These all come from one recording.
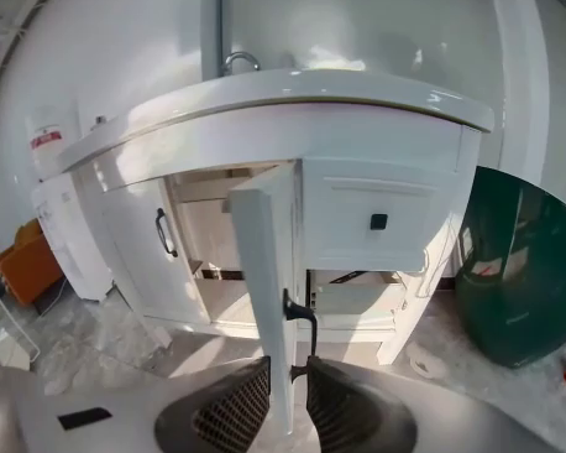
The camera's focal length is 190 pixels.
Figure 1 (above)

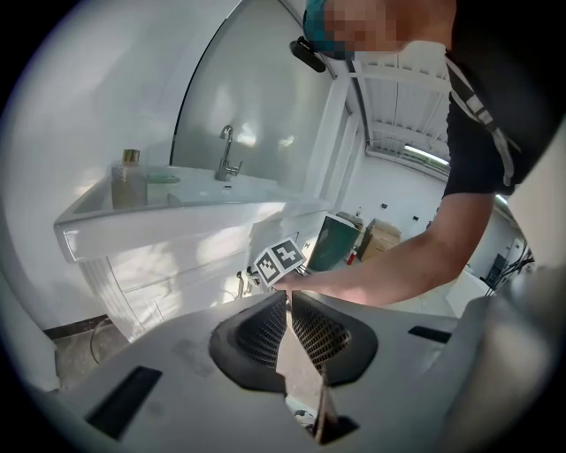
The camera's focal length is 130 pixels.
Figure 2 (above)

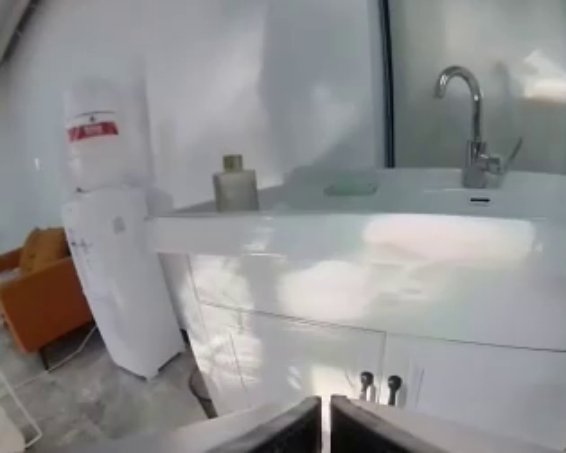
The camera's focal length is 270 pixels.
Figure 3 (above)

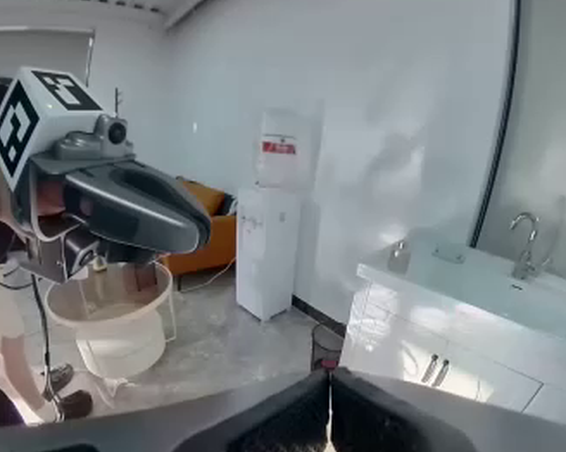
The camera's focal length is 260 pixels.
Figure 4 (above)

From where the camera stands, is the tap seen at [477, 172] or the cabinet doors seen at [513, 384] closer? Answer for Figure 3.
cabinet doors
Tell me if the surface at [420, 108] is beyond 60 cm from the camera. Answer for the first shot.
no
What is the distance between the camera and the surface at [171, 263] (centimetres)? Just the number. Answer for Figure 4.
181.1
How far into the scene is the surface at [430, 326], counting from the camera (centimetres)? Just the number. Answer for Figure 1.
58.0
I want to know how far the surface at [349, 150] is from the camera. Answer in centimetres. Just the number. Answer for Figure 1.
29.0
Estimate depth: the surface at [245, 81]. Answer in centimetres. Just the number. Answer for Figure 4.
192.7
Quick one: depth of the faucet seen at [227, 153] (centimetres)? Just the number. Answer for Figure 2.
56.4
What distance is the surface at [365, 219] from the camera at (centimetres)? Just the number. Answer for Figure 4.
127.6
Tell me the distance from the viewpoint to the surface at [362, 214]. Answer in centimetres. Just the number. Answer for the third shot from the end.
404.2
